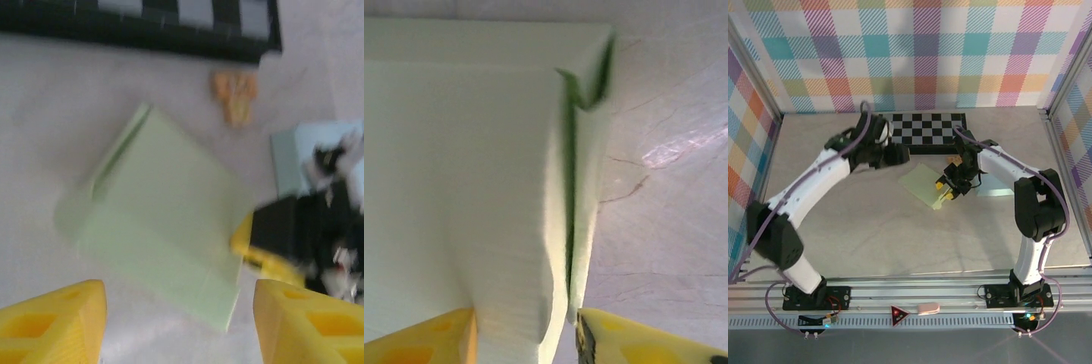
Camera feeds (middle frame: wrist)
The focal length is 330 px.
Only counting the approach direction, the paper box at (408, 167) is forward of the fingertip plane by 12 mm.
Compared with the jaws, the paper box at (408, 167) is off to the left.
